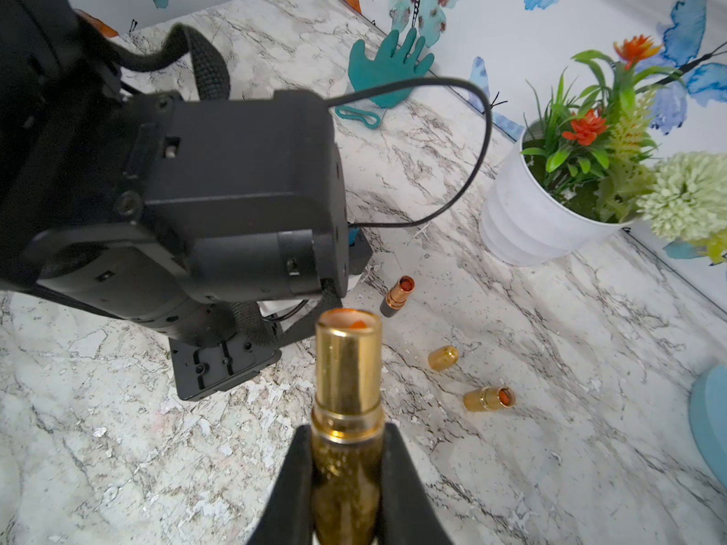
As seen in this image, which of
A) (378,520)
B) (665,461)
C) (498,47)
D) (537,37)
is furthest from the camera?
(498,47)

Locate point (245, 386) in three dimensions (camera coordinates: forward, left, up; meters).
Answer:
(0.275, 0.111, -0.098)

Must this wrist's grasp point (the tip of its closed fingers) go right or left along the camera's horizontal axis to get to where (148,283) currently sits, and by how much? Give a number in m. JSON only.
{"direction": "left", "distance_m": 0.068}

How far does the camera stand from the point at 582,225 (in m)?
0.29

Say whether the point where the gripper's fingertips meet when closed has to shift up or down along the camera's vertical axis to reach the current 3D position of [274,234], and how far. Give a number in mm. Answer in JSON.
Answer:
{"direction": "up", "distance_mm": 61}

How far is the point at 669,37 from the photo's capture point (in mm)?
360

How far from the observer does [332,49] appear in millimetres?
508

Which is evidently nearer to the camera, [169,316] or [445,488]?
[169,316]

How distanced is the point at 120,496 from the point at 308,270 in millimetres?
271

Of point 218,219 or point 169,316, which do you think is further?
point 169,316

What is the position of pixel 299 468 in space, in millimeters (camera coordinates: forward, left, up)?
(75, 16, -46)

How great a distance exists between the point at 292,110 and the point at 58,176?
65 millimetres

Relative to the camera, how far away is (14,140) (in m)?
0.07

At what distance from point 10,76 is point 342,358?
103 mm

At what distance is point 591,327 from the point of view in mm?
378

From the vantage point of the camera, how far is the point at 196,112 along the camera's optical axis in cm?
8.3

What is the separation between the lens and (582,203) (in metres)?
0.33

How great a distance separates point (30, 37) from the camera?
0.07m

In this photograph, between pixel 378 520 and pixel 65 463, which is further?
pixel 65 463

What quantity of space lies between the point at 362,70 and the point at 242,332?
17.56 inches

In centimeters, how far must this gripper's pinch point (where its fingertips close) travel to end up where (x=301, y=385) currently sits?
20.4

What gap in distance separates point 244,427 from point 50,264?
228 mm

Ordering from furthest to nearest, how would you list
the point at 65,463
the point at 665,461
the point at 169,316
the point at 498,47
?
1. the point at 498,47
2. the point at 665,461
3. the point at 65,463
4. the point at 169,316

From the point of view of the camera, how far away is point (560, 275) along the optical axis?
0.40 meters

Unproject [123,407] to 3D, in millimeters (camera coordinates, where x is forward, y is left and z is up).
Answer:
(249, 209, -109)

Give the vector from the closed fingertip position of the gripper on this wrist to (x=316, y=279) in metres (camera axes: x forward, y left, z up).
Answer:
(0.010, 0.009, 0.048)
